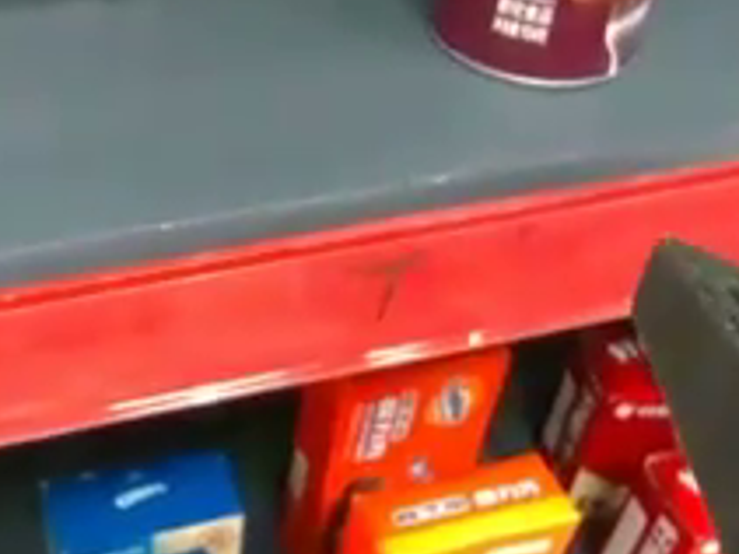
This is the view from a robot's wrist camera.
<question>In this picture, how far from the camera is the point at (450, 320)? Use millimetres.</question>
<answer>341 millimetres.</answer>
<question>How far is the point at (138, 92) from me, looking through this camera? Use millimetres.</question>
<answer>345 millimetres.</answer>
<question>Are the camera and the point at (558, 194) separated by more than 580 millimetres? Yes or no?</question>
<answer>No.</answer>
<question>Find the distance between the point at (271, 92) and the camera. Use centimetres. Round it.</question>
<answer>36 centimetres.</answer>
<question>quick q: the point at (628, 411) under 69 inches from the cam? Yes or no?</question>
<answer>Yes.</answer>
